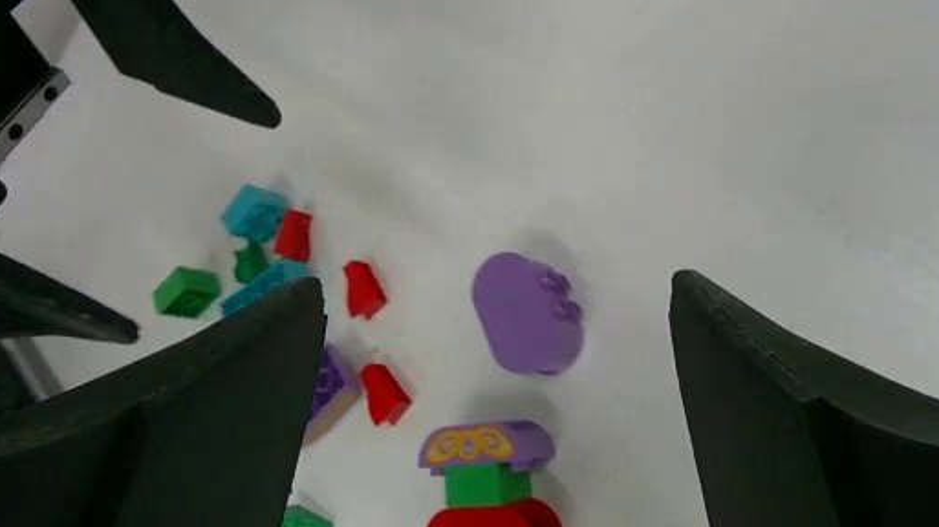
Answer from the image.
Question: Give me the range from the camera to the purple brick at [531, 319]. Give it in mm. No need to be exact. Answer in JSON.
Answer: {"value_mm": 354}

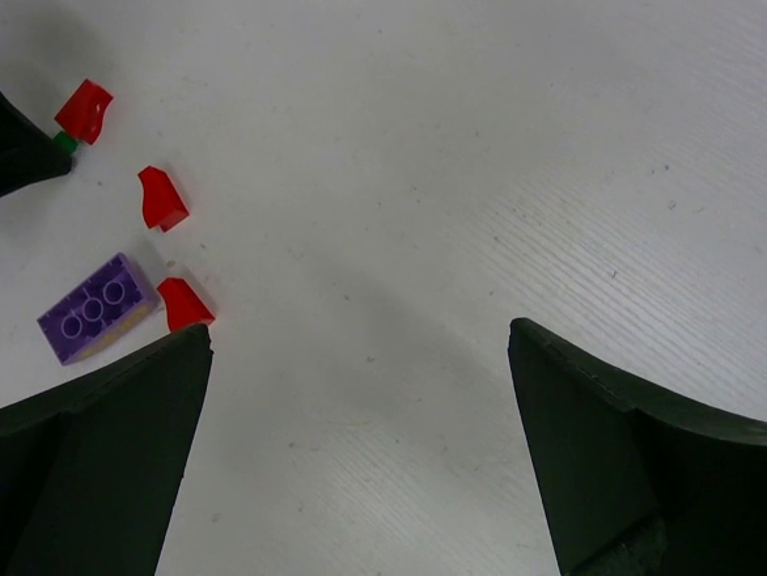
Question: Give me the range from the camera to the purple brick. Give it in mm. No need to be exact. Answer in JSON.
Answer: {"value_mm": 284}

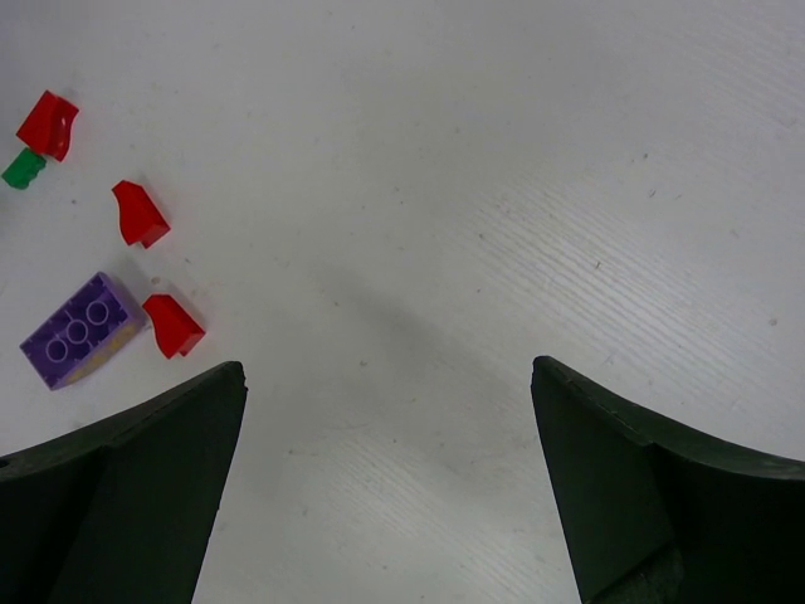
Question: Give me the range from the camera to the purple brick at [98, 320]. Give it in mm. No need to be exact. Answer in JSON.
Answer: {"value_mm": 265}

